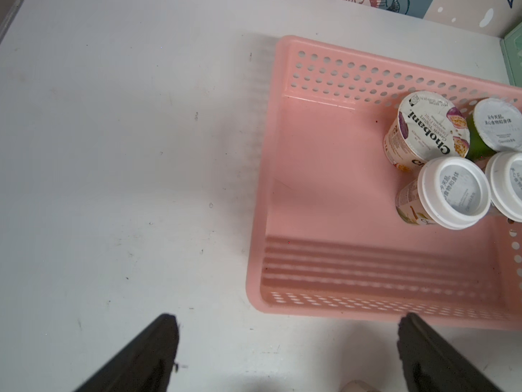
[request] If you faced the camera, which of your ears, right or left, would be nearer to the wider Chobani cup at column 428, row 124?
[reply] left
[request] The green cup at column 499, row 124 never gets reached by a sideways scan starting at the image centre if the scan goes which way, left or right?
[reply] left
[request] Which side edge, right or left, could the green cup at column 499, row 124 reach only after the longer sideways trip?
[reply] left
